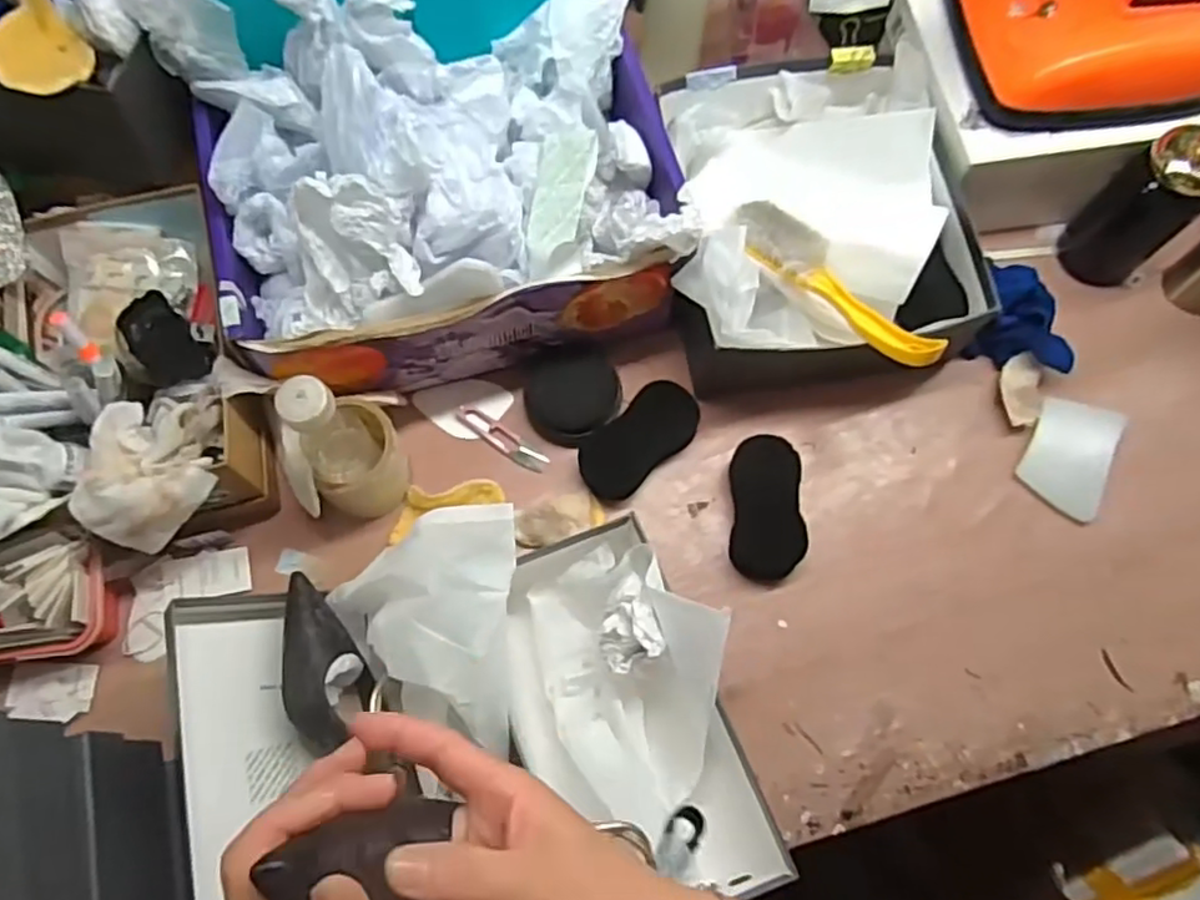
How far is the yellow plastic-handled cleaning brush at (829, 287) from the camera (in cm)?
64.2
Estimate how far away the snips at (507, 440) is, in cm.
71.9
